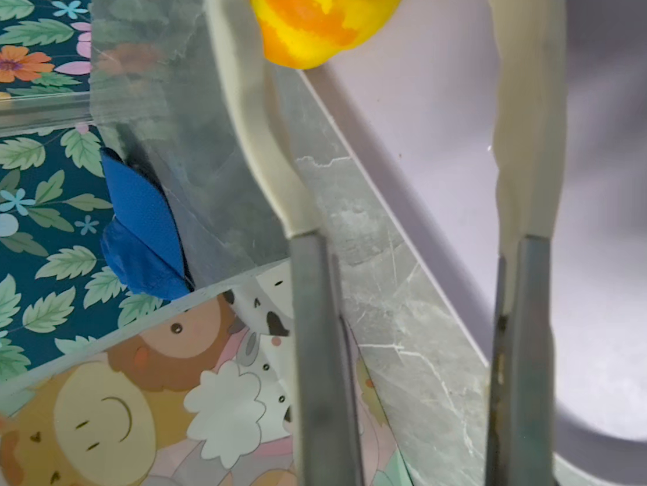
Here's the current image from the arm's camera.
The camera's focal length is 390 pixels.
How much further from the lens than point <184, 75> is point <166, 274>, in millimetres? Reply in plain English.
206 mm behind.
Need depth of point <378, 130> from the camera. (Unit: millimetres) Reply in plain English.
It's about 176 mm away.
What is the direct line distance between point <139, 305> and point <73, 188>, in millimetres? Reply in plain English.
199 mm
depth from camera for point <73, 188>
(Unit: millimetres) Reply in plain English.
It's roughly 750 mm from the lens.
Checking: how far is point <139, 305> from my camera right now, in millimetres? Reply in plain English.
754 mm or so.
